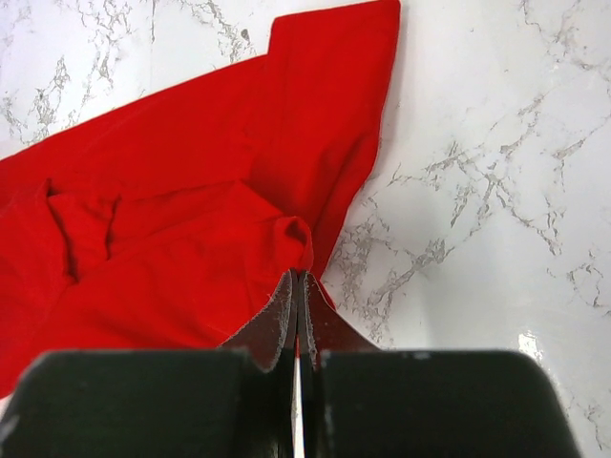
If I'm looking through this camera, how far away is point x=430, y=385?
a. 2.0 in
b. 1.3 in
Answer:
b.
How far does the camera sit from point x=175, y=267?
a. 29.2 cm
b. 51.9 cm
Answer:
a.
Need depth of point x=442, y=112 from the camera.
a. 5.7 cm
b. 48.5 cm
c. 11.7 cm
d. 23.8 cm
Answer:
d.
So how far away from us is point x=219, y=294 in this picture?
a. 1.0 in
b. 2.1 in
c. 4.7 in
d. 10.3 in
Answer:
d.
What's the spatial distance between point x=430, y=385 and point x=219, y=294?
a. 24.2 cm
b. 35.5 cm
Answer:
a.
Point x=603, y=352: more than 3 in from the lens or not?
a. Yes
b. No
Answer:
a.
